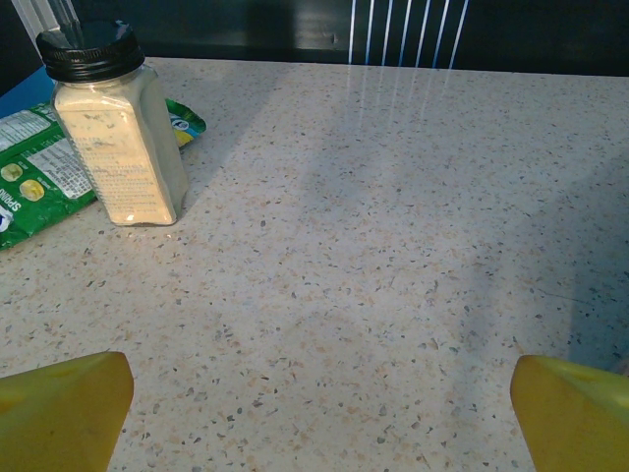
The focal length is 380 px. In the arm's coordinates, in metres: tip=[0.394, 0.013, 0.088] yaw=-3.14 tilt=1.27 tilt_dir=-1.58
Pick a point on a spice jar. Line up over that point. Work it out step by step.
Spice jar: pixel (108, 95)
Where the gripper would land: (314, 466)
Offset right in the image ~ -0.099 m
Offset up in the image ~ 0.125 m
Image right, in the arm's axes = (cos(yaw), sin(yaw)) = (cos(-3.14), sin(-3.14)) = (-1.000, -0.002)
Image up, in the arm's axes = (-sin(yaw), cos(yaw)) = (0.002, -1.000)
Move = offset right * image right + offset up * image up = -0.099 * (-1.000, -0.002) + 0.125 * (0.002, -1.000) = (0.099, -0.125) m
New position = tip + move = (0.394, 0.013) + (0.099, -0.125) = (0.493, -0.112) m
Length of the move = sqrt(0.099**2 + (-0.125)**2) = 0.159 m
Lined up before the move (within 0.02 m)? 0.159 >= 0.02, so no
